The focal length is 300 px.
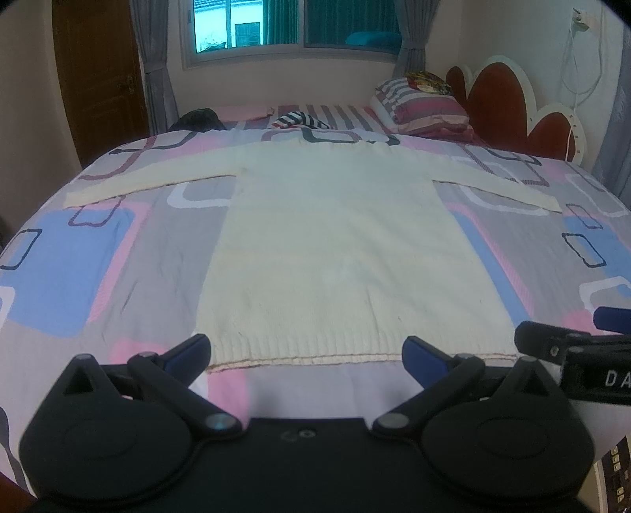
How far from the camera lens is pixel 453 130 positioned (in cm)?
143.7

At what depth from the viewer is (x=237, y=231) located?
398 mm

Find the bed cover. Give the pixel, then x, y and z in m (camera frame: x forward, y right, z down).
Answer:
[99, 257], at (0.350, -0.308, -0.017)

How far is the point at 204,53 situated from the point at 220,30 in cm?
23.9

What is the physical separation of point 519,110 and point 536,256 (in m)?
1.362

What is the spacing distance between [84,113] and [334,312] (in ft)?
8.928

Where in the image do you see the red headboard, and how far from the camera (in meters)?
(501,103), 1.264 meters

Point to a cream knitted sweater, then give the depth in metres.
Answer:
(339, 253), 0.376 metres

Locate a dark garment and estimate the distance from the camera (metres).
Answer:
(197, 118), 1.031 metres

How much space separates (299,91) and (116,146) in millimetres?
1582

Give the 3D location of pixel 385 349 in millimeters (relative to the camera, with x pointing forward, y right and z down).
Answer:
(273, 74, 79)

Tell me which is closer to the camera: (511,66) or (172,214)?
(172,214)

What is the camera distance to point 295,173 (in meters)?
0.535

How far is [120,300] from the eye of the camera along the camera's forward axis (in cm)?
30.0

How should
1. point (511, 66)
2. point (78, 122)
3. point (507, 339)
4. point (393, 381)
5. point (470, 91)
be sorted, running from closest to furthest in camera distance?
point (393, 381) < point (507, 339) < point (511, 66) < point (470, 91) < point (78, 122)

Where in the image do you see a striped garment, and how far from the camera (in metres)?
(302, 120), 1.138 metres

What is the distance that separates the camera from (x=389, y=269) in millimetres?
356

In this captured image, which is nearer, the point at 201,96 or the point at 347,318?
the point at 347,318

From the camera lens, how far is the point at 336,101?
1.973 metres

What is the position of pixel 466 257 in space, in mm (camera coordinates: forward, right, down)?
(379, 225, -15)

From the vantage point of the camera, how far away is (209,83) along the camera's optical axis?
1.779 meters

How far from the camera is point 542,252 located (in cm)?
40.2
